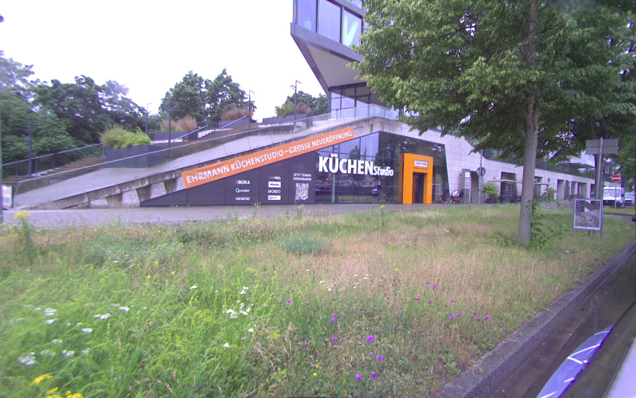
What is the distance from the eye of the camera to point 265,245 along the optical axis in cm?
622

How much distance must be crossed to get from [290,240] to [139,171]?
13.5 m

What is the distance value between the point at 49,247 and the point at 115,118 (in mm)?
42541

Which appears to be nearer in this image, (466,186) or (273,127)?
(273,127)

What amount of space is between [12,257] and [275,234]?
446 cm

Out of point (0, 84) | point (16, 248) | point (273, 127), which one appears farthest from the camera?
point (273, 127)

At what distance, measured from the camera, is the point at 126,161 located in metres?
15.1

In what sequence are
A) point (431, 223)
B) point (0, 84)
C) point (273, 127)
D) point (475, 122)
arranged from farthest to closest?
1. point (273, 127)
2. point (431, 223)
3. point (475, 122)
4. point (0, 84)

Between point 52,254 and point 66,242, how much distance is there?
0.22 m

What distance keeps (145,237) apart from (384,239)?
200 inches

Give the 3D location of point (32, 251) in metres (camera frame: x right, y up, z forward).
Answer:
(-4.41, -0.84, 5.16)

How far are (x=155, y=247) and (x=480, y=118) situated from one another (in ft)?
28.3

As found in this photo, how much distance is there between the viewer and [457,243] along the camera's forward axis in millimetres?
7290

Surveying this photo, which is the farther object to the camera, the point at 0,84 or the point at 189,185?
the point at 189,185

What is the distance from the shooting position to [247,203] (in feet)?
60.2

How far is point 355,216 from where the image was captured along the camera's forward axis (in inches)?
439

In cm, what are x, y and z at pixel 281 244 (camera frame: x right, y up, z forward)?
(-63, -90, 626)

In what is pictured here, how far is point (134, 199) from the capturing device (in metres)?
14.9

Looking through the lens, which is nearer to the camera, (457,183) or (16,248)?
(16,248)

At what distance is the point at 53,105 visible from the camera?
1312 inches

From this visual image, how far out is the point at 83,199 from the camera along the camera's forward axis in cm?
1377

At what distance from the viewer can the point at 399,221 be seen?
36.7 feet

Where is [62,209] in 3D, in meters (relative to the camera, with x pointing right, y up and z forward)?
(-10.04, -0.56, 13.12)
